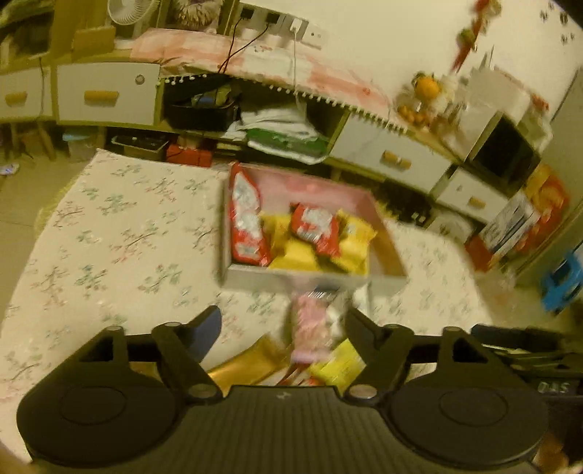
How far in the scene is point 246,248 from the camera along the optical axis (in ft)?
0.99

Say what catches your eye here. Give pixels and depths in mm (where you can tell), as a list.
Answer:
- pink packet (309, 328): 256 mm
- blue stool (561, 284)
- flowered tablecloth (120, 233): 291 mm

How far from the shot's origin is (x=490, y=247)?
1.06 meters

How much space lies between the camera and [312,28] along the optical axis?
2.295ft

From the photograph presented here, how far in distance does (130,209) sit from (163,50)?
1.685 ft

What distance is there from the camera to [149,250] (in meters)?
0.29

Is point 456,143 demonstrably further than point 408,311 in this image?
Yes

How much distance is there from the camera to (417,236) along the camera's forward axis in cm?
51.6

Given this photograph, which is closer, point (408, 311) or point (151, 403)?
point (151, 403)

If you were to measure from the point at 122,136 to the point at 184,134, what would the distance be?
0.710 ft

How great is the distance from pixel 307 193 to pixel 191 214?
19.9 cm

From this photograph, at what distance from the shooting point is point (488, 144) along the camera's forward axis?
719 millimetres

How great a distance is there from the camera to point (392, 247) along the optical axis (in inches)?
15.25

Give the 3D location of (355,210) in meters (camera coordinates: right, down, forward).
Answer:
(0.131, -0.072, 0.483)

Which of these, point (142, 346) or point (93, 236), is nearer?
point (142, 346)

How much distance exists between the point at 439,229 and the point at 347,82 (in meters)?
0.74

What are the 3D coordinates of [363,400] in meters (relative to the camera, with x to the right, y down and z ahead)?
(0.019, 0.036, 0.056)

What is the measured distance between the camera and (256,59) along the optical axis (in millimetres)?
601
